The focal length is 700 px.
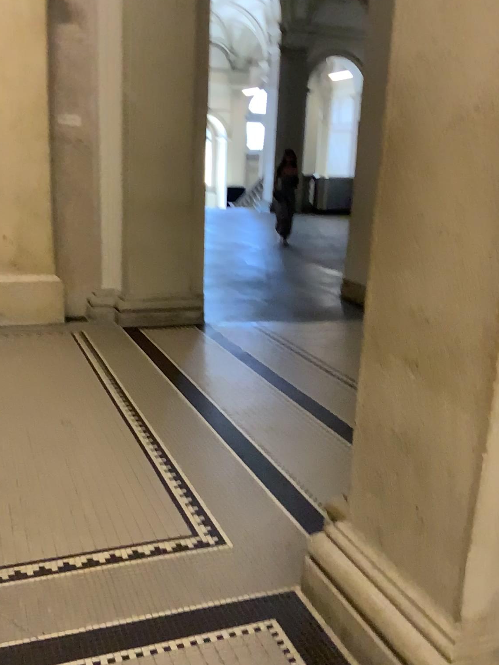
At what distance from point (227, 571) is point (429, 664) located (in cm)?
85

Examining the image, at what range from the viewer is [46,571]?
233 centimetres

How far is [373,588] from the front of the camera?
1.96 m

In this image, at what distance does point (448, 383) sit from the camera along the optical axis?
5.59ft

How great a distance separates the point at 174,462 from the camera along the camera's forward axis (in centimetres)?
320

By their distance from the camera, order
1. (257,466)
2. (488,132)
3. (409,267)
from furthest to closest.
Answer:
(257,466) → (409,267) → (488,132)

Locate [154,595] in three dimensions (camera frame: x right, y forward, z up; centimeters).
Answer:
(-30, 223, -84)

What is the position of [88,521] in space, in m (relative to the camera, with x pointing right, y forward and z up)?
(-0.61, 2.65, -0.72)

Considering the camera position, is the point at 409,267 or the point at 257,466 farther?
the point at 257,466

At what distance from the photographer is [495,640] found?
68.1 inches

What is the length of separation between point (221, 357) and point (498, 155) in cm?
350

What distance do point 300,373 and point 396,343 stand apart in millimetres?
2646

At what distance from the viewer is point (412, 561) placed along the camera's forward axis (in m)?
1.86

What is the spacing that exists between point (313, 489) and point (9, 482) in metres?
1.28

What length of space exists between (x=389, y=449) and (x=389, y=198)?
2.24 feet

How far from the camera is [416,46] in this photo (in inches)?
68.8

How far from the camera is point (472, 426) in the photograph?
1.64 meters

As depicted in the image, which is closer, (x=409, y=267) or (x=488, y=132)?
(x=488, y=132)

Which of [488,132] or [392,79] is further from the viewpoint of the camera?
[392,79]

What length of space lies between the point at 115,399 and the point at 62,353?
986 millimetres

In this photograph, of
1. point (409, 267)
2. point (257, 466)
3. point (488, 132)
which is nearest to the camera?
point (488, 132)

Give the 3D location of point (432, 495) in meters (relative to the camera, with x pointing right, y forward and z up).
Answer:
(0.46, 1.78, -0.41)

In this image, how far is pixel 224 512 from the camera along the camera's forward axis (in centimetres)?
278
